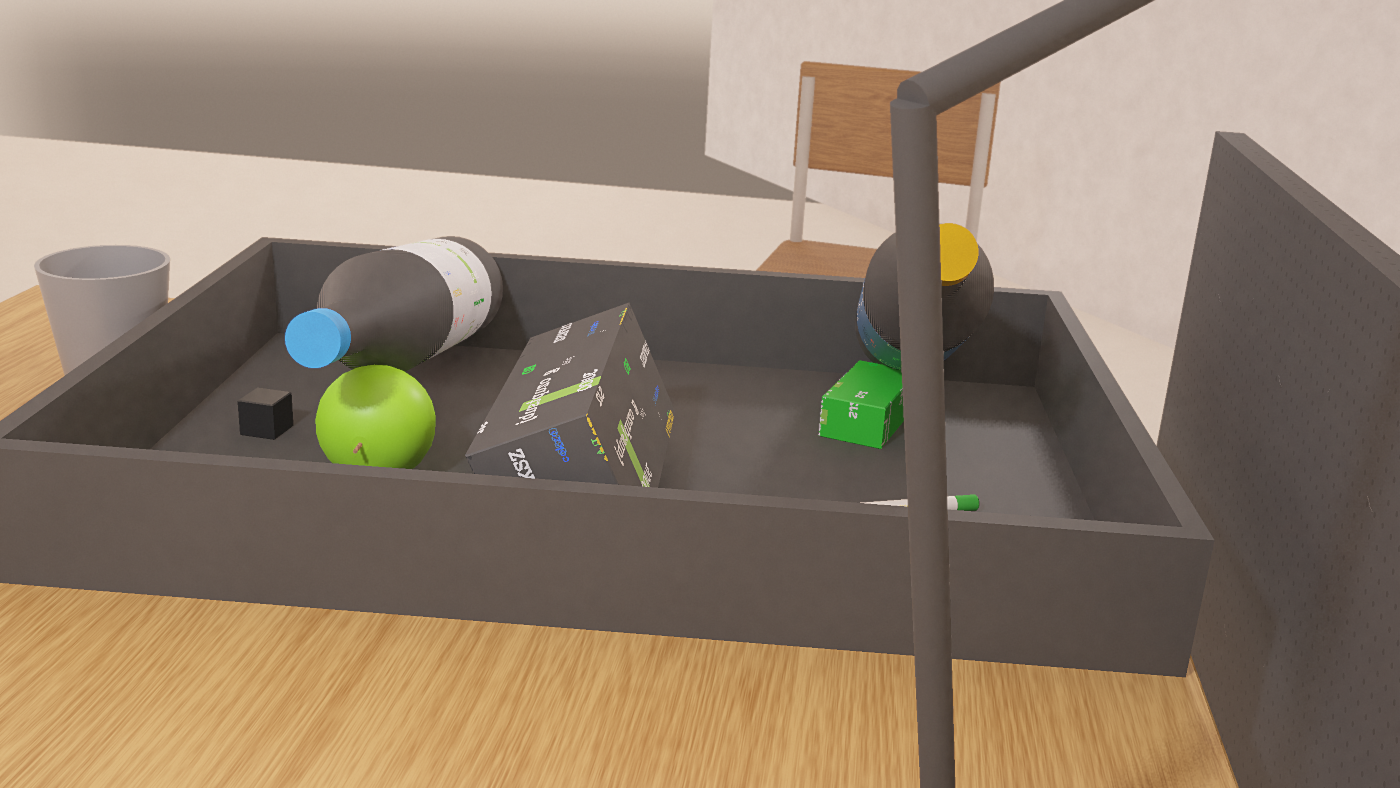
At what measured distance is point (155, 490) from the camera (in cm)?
67.1

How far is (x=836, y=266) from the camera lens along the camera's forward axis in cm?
288.6

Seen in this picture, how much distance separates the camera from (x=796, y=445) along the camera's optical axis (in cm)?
90.5

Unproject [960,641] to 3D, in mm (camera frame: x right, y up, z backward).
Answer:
(127, -121, -672)

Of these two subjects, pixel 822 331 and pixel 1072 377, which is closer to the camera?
pixel 1072 377

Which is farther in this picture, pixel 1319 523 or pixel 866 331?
pixel 866 331

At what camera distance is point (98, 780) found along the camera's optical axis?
55.6 centimetres

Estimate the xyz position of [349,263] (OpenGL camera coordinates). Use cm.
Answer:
(-21.1, 7.9, -82.9)

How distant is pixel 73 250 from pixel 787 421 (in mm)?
491

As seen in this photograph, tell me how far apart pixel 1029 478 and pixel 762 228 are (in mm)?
4171

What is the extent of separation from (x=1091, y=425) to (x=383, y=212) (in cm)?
435.6

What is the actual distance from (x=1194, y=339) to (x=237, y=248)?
3908 mm

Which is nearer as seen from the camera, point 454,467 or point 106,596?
point 106,596

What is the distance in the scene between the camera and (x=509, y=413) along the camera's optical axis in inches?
28.77

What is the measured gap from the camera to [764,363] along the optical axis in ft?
3.41

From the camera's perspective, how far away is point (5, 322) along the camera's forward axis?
105.5cm

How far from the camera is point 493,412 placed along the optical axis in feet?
2.44
